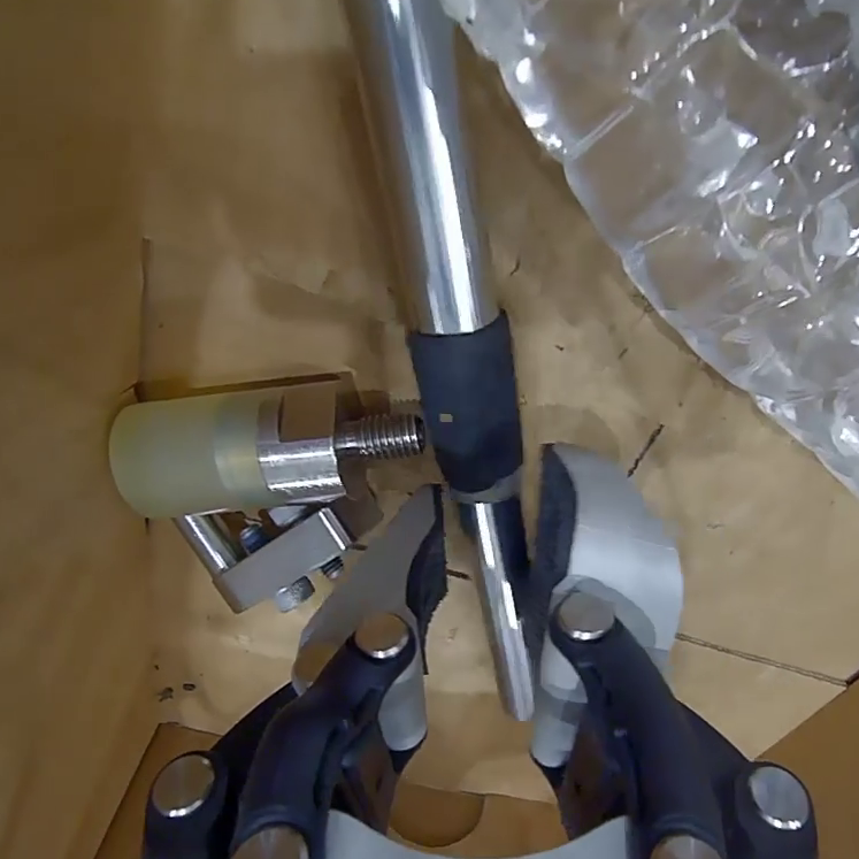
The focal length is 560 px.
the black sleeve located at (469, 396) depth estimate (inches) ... 4
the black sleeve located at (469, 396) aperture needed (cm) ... 2
